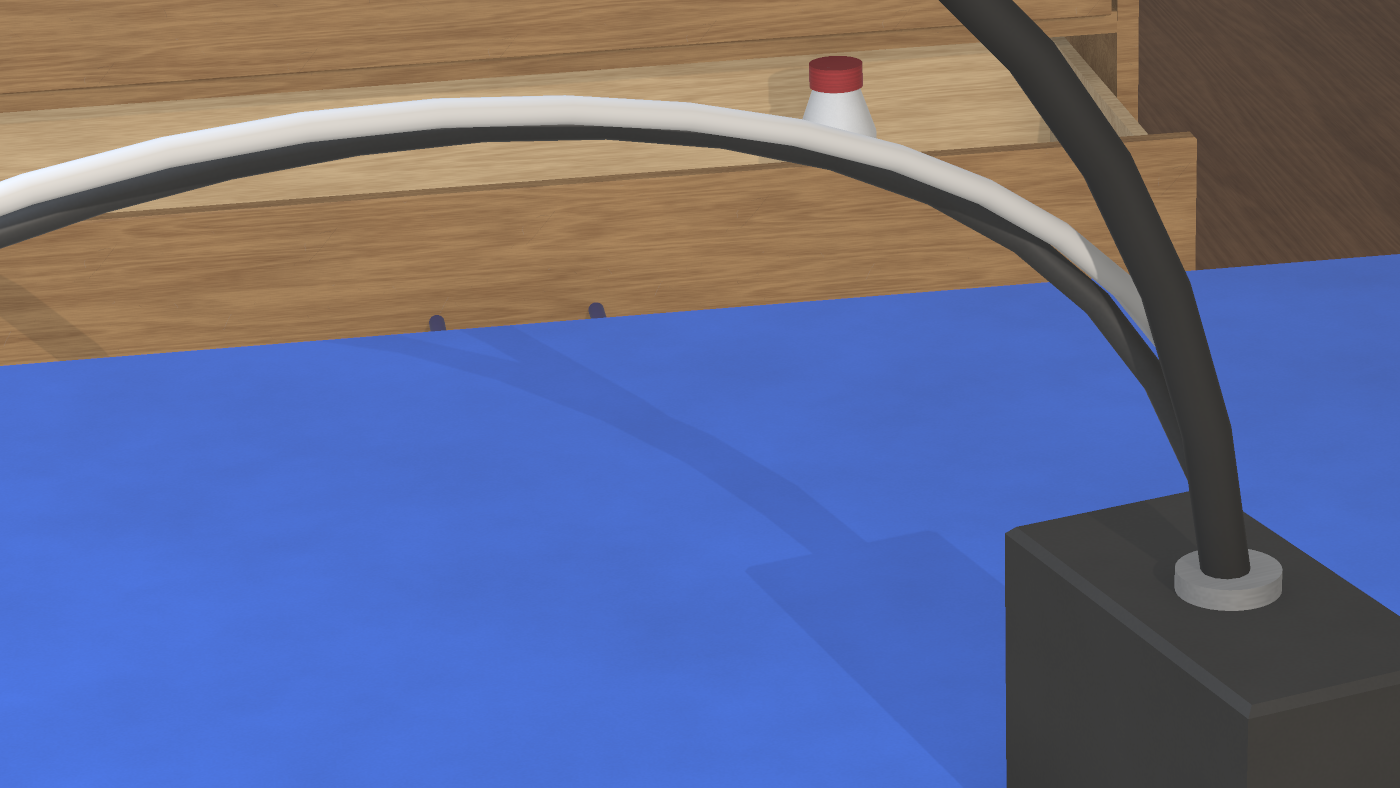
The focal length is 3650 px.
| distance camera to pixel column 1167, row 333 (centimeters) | 78.5 |
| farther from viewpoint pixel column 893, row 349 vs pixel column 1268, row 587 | pixel column 893, row 349 |
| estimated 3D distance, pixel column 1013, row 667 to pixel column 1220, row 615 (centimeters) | 7.4 |
